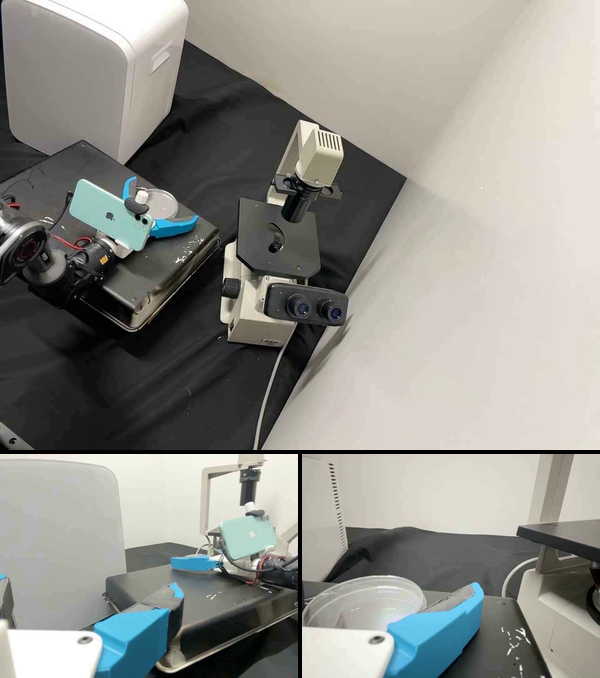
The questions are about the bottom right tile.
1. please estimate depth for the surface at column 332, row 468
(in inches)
Its depth is about 19.4in.
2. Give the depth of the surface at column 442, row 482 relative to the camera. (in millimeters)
Approximately 1029mm.
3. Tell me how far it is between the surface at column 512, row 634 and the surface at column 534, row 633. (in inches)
They're about 5.7in apart.
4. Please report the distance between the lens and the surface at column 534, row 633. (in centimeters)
That's 29.3cm.
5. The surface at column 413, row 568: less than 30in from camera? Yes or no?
yes
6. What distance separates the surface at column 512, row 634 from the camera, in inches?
That's 6.8in.
